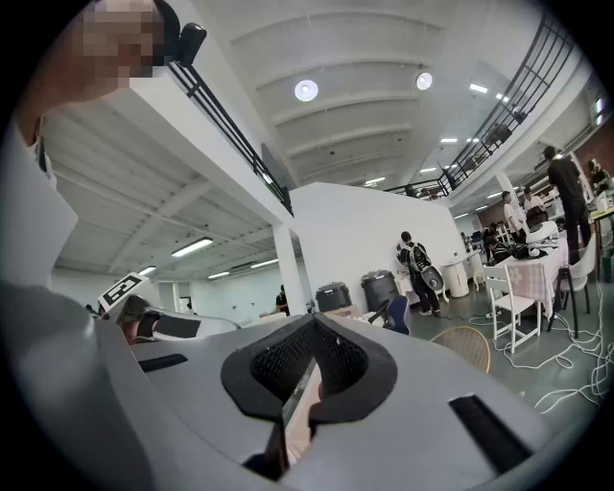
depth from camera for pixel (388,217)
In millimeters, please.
The z-distance from the camera to pixel (388,217) is 3101 millimeters.
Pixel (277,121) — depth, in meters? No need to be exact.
In this image, the depth of pixel (277,121) is roughly 3.76 meters.
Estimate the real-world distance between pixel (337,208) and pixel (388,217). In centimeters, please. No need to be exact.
The Euclidean distance from pixel (337,208) to pixel (388,217) measures 120 centimeters.
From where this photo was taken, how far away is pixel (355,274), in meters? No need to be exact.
Pixel (355,274) appears at a camera distance of 2.96 meters.
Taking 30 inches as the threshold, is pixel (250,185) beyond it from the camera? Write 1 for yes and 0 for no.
1
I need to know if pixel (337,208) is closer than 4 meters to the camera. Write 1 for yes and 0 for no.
1
